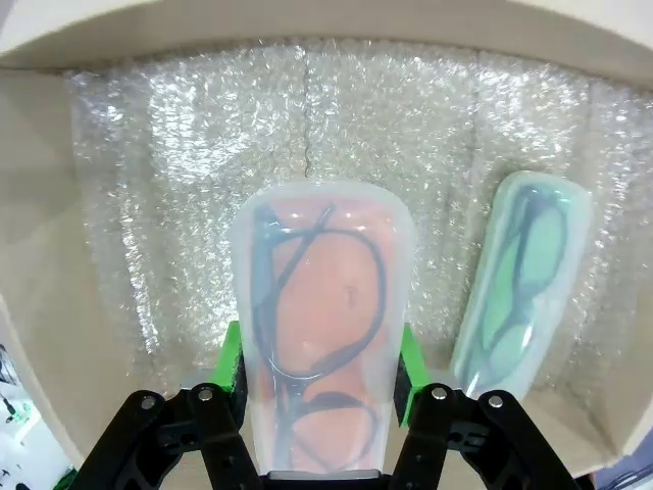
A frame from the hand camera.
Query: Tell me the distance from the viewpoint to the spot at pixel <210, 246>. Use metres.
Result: 0.211m
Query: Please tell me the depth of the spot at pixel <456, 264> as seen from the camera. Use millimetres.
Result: 217mm
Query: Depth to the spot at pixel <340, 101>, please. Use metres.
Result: 0.181m
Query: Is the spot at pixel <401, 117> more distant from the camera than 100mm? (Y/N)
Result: Y
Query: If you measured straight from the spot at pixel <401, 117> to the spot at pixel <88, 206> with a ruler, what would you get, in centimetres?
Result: 18.1cm
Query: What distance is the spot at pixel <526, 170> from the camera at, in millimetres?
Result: 183mm
